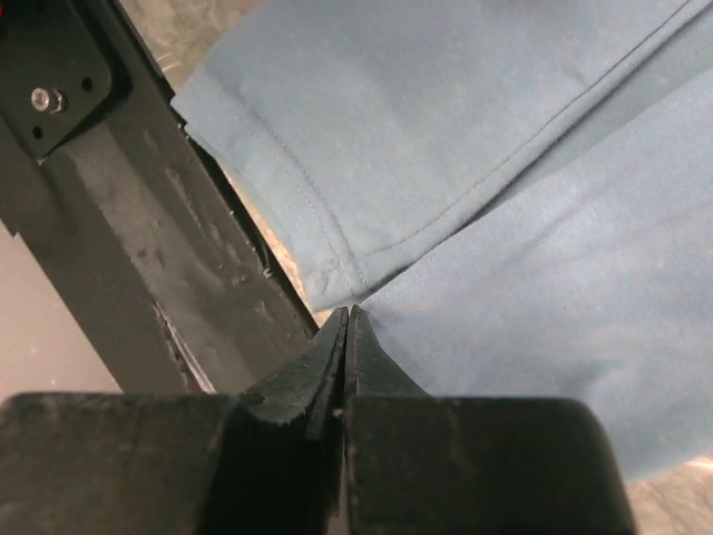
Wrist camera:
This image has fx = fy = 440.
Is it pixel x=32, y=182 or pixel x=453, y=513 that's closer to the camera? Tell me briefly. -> Should be pixel x=453, y=513.
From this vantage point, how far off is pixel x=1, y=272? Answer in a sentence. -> It's roughly 251 mm from the lens.
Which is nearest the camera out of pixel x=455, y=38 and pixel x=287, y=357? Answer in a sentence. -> I'd say pixel x=455, y=38.
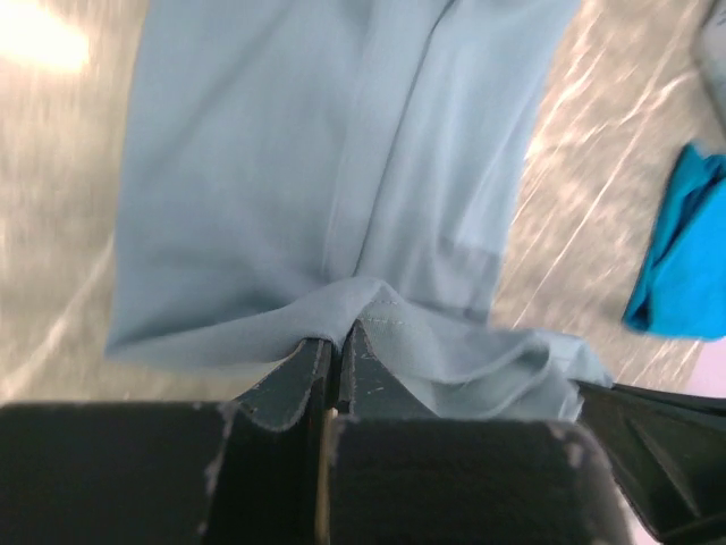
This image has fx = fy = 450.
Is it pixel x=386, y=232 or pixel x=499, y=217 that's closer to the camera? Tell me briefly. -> Should be pixel x=386, y=232.
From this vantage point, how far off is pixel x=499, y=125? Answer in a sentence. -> It's roughly 290 mm from the lens.
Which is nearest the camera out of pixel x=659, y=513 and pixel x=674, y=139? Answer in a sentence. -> I'd say pixel x=659, y=513.
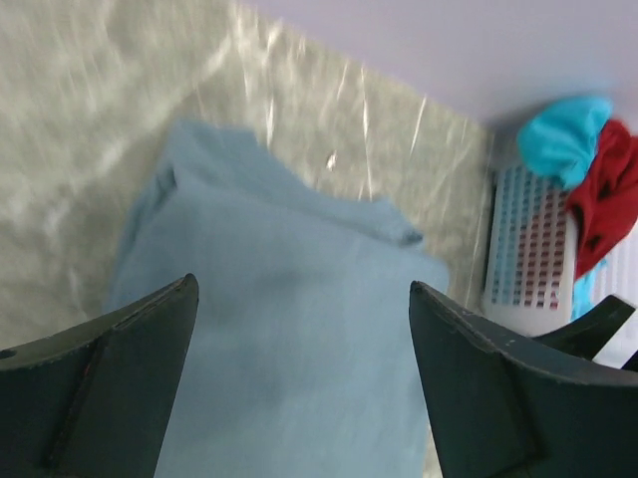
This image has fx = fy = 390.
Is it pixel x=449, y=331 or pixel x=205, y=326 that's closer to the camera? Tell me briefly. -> Should be pixel x=449, y=331.
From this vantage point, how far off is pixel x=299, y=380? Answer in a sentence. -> It's roughly 274 mm from the lens.
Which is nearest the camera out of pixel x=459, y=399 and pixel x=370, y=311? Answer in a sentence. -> I'd say pixel x=459, y=399.
